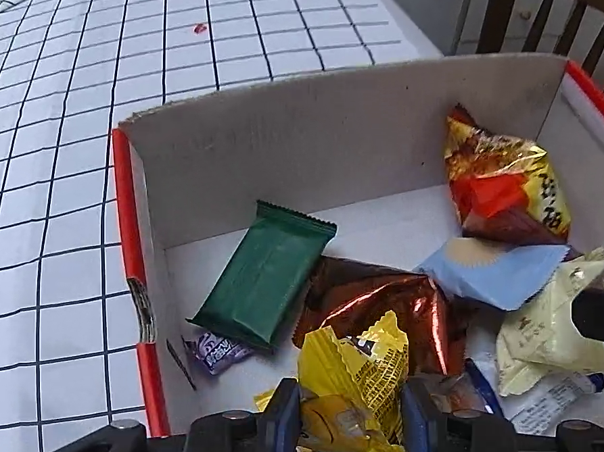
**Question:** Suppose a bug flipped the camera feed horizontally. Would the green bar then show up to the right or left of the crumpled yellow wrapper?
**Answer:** Right

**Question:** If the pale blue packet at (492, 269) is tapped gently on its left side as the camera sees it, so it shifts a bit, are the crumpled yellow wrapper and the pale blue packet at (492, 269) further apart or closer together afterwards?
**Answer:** Further apart

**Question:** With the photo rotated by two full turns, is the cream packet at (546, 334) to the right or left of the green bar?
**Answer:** Right

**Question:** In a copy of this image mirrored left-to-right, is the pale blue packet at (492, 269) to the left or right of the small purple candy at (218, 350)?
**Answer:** Left

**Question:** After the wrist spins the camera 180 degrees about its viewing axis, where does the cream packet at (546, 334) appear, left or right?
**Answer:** Left

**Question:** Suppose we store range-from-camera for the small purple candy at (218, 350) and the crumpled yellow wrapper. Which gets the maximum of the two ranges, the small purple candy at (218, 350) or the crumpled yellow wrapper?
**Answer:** The small purple candy

